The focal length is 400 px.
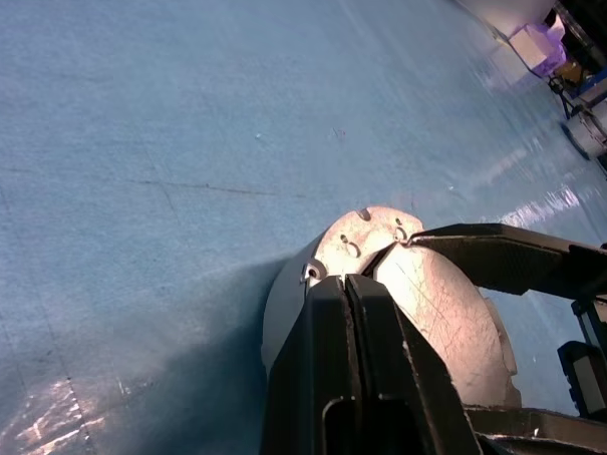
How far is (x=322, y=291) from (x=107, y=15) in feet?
0.55

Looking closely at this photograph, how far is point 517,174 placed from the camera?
0.45m

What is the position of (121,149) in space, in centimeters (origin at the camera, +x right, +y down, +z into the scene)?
(-6.8, -2.9, 14.8)

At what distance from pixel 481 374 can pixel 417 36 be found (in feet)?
1.42

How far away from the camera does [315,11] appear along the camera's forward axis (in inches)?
12.34

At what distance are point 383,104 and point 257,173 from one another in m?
0.16

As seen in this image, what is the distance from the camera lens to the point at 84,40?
16.1 centimetres

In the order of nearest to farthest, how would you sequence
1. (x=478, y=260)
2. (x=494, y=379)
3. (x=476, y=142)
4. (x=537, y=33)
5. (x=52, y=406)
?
(x=52, y=406) < (x=494, y=379) < (x=478, y=260) < (x=476, y=142) < (x=537, y=33)

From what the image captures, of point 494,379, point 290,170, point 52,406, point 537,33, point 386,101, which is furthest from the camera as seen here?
point 537,33

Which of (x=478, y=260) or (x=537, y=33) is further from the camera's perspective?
(x=537, y=33)

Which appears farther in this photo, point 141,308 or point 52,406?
point 141,308

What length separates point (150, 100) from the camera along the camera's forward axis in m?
0.17

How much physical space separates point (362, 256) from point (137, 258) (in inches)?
2.93

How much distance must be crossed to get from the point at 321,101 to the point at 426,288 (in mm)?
165

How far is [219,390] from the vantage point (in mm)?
129

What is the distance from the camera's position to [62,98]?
5.61 inches

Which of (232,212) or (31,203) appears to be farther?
(232,212)

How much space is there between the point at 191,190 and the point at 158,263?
0.04m

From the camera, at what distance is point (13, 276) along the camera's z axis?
10.8cm

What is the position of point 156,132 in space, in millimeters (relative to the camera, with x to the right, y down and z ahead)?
(-60, -39, 161)

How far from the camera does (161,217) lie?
14.5 cm

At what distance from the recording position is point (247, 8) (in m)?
0.25

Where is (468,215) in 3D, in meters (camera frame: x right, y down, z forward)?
(0.132, -0.009, 0.315)
